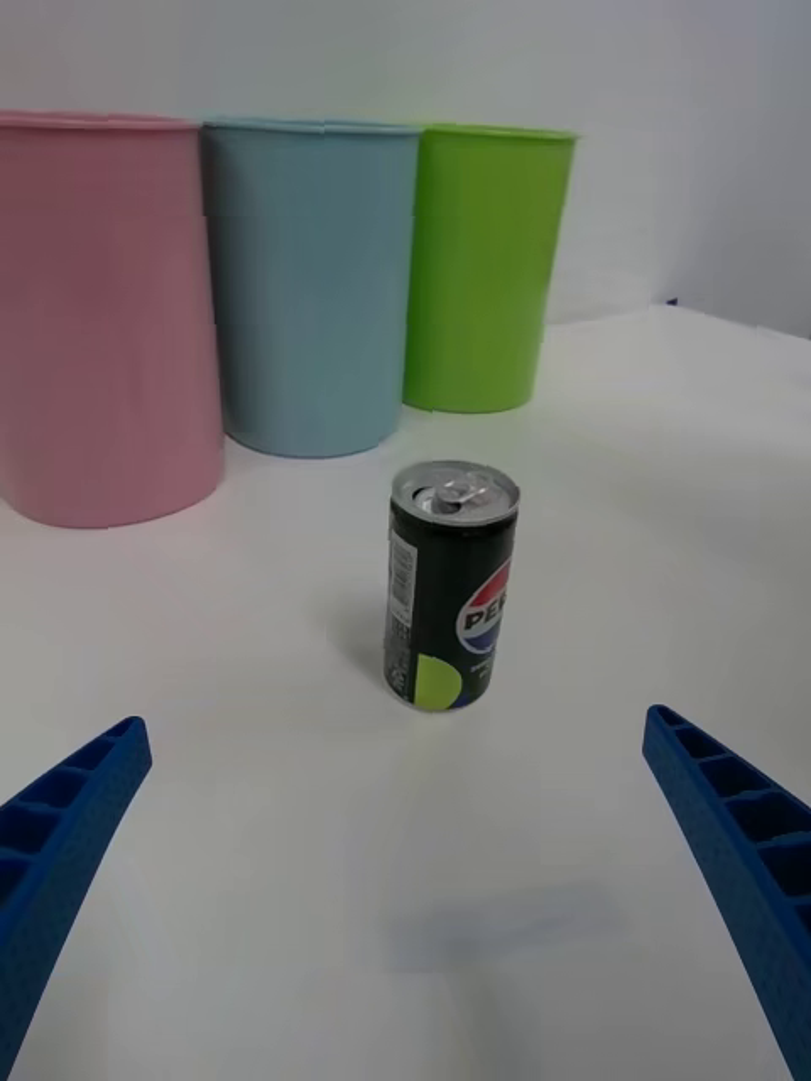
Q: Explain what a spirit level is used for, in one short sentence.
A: A spirit level is used to check whether a surface is perfectly horizontal or vertical.
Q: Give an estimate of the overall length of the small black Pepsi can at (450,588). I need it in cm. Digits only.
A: 11.6
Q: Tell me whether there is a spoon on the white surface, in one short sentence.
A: No, there is no spoon on the white surface.
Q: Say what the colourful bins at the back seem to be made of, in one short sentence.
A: The bins seem to be made of plastic.
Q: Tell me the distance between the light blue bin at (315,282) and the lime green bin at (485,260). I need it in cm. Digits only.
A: 16.2
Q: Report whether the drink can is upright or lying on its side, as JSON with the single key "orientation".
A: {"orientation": "upright"}
